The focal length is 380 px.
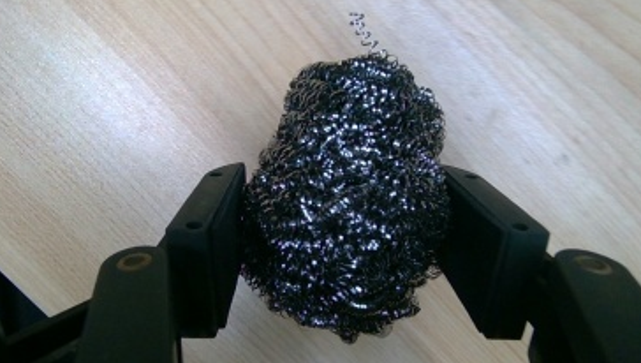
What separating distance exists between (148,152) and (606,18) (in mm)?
171

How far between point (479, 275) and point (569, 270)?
0.056 ft

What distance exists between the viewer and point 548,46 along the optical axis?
138 millimetres

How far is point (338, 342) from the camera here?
0.146m

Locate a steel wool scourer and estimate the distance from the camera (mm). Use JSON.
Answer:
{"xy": [349, 200], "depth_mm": 77}

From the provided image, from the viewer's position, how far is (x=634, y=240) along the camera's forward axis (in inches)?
5.73

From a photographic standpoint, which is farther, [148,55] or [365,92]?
[148,55]

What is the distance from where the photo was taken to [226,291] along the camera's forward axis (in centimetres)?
8.1

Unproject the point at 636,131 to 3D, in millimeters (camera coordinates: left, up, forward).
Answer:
(-114, 18, 142)

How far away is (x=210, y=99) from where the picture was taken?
5.39 inches

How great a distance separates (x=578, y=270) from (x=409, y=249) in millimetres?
29

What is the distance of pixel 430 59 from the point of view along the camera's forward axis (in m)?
0.138

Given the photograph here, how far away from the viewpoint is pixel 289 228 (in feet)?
0.259

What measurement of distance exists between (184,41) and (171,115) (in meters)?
0.027

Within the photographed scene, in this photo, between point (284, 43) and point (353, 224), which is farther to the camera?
point (284, 43)

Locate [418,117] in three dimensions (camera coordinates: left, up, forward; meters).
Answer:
(-0.022, 0.014, 0.086)

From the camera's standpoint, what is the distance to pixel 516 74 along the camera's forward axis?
13.9cm
